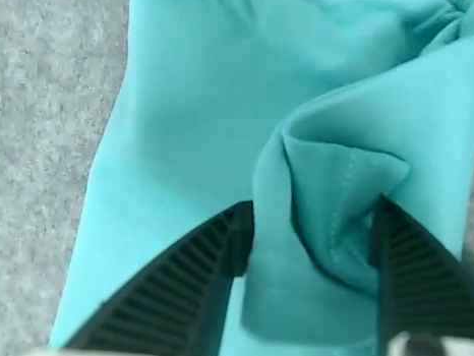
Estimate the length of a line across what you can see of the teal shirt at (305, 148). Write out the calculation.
True span ≈ 12.1 cm
Edge pixels: (114, 108), (471, 184)
Apparent span = √((471 − 114)² + (184 − 108)²) = 365 px
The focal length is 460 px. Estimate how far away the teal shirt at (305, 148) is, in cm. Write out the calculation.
Distance = focal length × true span / apparent span = 460 × 12.1 / 365 = 15.2 cm
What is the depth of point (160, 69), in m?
0.14
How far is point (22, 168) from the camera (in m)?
0.19
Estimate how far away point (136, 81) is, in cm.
14.8
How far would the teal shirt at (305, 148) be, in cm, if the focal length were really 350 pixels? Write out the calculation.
Distance = focal length × true span / apparent span = 350 × 12.1 / 365 = 11.6 cm
